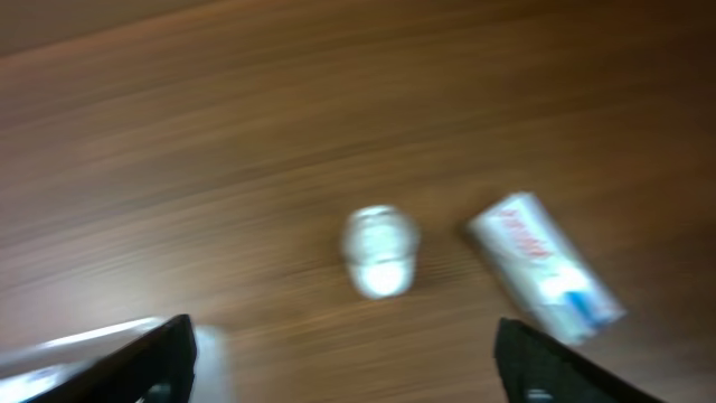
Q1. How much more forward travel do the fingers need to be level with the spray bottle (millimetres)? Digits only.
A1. 115

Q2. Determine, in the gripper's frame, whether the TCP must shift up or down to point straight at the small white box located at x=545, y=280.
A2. down

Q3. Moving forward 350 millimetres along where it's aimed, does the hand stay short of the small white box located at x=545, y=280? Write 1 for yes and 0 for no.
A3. 0

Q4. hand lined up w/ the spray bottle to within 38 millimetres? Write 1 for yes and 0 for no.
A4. 0

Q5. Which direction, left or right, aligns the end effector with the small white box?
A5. right

